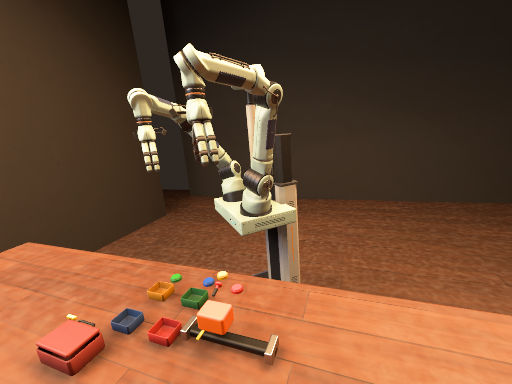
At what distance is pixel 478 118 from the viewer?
11.023 ft

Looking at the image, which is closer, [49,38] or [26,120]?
[26,120]

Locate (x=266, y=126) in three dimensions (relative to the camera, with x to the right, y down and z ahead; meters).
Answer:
(0.044, -0.274, 1.006)

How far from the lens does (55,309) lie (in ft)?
2.67

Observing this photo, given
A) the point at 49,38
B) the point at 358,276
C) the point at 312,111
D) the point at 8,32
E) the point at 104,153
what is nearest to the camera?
the point at 358,276

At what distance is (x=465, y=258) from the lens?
226.5cm

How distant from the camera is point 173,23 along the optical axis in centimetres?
457.1

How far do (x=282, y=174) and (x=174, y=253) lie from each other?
204.1cm

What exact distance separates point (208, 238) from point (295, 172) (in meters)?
2.13

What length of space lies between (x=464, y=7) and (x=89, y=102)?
495.4 centimetres

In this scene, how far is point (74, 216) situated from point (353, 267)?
10.365 ft

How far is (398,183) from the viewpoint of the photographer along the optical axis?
12.883 feet

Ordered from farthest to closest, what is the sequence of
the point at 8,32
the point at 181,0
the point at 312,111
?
the point at 181,0, the point at 312,111, the point at 8,32

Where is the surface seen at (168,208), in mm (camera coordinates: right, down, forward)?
(-1704, 321, 4680)

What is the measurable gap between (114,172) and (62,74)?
1243 mm

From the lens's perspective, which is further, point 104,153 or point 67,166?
point 104,153

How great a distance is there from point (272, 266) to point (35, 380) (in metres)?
1.26

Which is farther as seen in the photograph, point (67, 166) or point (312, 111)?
point (312, 111)

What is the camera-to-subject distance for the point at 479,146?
3436mm

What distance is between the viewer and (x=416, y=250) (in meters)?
2.47

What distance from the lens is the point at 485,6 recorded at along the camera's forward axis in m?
3.05

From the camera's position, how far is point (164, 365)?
22.88 inches

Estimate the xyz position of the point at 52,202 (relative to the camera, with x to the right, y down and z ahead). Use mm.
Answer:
(-2235, 115, 2639)
